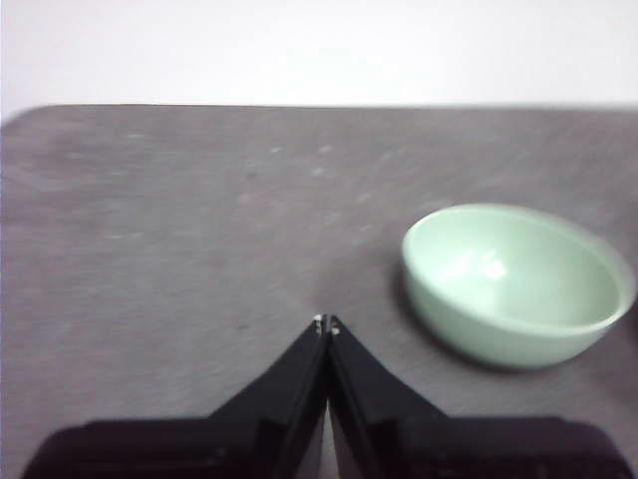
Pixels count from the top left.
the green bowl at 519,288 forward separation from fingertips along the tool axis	19.4 cm.
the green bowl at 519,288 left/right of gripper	Right.
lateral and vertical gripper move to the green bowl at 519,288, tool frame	Right: 14.6 cm; down: 8.3 cm.
